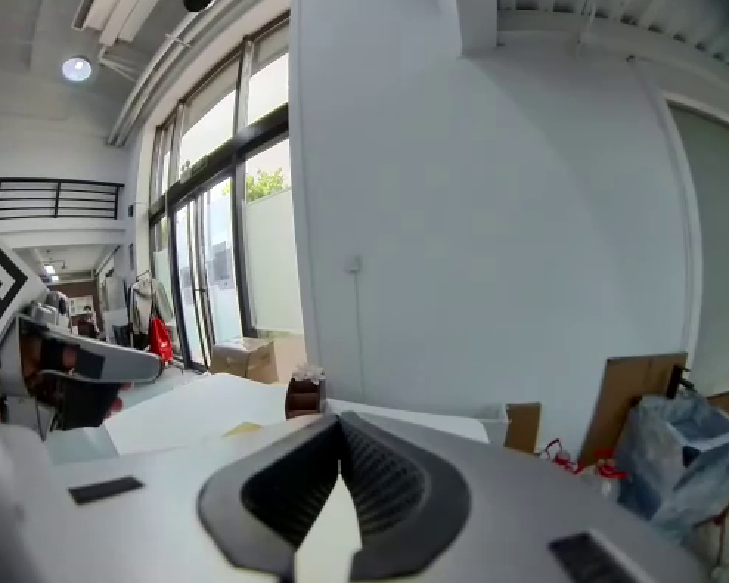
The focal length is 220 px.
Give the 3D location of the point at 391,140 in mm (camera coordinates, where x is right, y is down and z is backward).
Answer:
(162, -804, -1084)

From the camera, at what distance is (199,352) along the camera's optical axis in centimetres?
251.4

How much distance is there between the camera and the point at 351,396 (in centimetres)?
129.6

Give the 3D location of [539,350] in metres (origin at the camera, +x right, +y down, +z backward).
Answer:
(0.826, 0.262, -0.905)

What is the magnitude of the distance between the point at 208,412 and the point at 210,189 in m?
2.63

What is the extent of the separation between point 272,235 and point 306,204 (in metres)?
0.69

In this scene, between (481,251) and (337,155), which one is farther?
(337,155)

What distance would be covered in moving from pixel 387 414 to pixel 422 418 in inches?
4.16

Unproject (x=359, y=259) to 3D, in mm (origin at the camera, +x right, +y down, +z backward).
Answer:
(-26, -177, -1212)

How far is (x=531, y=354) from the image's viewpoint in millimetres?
919

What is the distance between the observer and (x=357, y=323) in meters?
1.24

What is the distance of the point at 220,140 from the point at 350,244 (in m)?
2.44

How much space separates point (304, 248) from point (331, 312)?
1.394 ft

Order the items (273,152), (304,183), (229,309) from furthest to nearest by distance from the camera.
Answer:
(229,309) → (273,152) → (304,183)

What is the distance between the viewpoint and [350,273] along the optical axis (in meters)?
1.24

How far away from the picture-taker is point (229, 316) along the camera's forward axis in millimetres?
2152

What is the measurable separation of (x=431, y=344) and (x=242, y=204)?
209.8 cm

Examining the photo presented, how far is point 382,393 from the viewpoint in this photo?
3.986ft

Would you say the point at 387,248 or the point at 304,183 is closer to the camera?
the point at 387,248

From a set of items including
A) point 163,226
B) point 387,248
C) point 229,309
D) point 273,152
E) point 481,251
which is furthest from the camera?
point 163,226

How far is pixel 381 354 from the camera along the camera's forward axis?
1202mm

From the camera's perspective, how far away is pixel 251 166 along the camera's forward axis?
6.339ft
